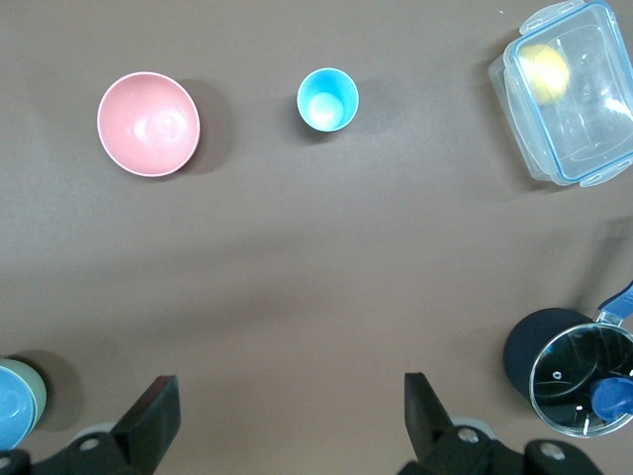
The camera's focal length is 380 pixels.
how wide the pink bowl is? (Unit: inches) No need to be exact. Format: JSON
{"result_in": 5}
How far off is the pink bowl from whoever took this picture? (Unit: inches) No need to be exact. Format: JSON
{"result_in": 21}
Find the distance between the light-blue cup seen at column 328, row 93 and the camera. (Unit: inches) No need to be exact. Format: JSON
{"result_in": 21}
